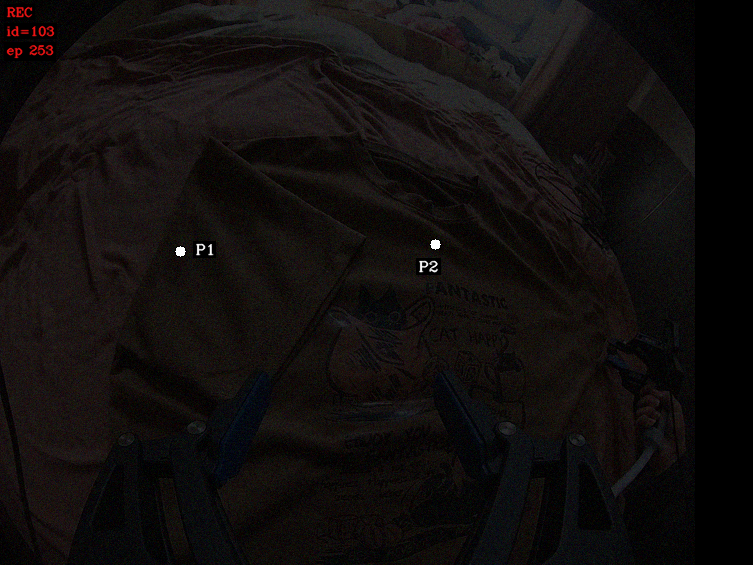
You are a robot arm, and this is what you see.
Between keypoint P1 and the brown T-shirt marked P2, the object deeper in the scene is the brown T-shirt marked P2.
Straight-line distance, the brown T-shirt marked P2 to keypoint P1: 24.1 cm.
